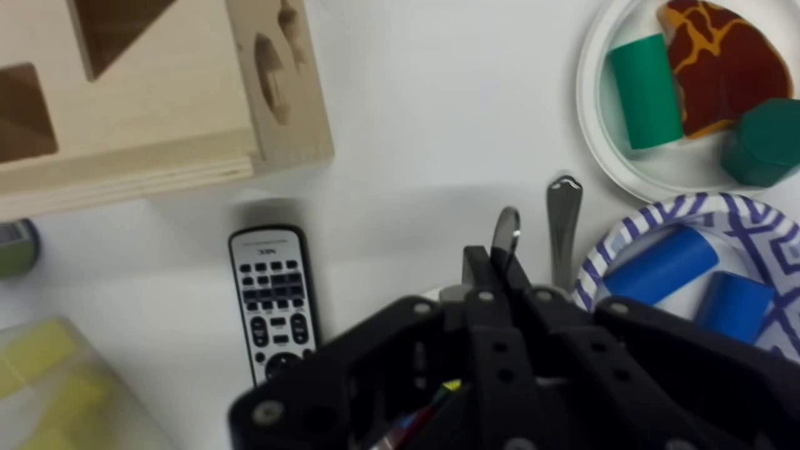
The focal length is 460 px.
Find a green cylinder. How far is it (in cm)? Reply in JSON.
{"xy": [640, 63], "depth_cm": 25.8}
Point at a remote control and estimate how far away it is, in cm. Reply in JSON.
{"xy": [267, 247], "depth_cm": 29.2}
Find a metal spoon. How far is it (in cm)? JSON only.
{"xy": [565, 189], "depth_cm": 29.8}
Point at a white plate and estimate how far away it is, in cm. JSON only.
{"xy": [679, 169], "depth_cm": 29.0}
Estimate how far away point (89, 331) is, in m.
0.337
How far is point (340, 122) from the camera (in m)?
0.300
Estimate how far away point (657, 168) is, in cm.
29.1
